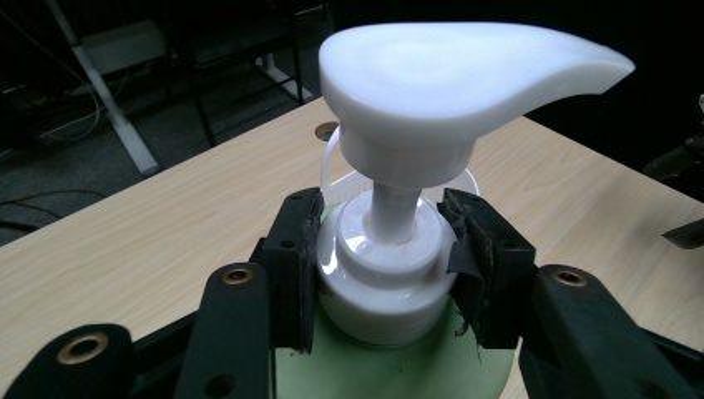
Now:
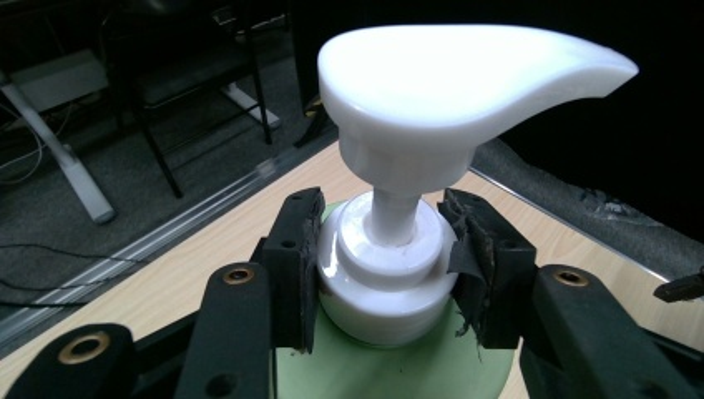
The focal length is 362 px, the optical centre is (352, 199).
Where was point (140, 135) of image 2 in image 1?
[185, 105]
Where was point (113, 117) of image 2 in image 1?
[162, 88]
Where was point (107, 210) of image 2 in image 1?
[153, 165]
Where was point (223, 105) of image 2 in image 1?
[261, 82]
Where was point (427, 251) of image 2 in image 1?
moved
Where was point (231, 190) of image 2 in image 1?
hidden
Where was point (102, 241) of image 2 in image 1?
hidden
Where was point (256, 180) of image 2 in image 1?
hidden
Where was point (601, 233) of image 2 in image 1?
hidden
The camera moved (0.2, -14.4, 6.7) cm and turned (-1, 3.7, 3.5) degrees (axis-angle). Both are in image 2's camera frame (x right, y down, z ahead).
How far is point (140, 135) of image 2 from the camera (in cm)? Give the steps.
Same point in image 1: (185, 105)
Lens distortion: small
Corrected for the turn = (185, 105) rotated by (1, -3.7, -3.5) degrees = (149, 106)
Shift in y = 106 − 135 = -29 px
Pixels from centre = 106 − 199 = -93 px
Depth = (focal length × move down − pixels from centre × move ahead) ÷ shift = (362 × (-14.4) − (-93) × 6.7) ÷ (-29) = (-5212.8 − (-623.1)) ÷ (-29) = -4589.7 ÷ (-29) = 158.3 cm
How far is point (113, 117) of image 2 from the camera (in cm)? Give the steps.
Same point in image 1: (162, 88)
Lens distortion: small
Corrected for the turn = (162, 88) rotated by (1, -3.7, -3.5) degrees = (123, 90)
Shift in y = 90 − 117 = -27 px
Pixels from centre = 90 − 199 = -109 px
Depth = (focal length × move down − pixels from centre × move ahead) ÷ shift = (362 × (-14.4) − (-109) × 6.7) ÷ (-27) = (-5212.8 − (-730.3)) ÷ (-27) = -4482.5 ÷ (-27) = 166.0 cm
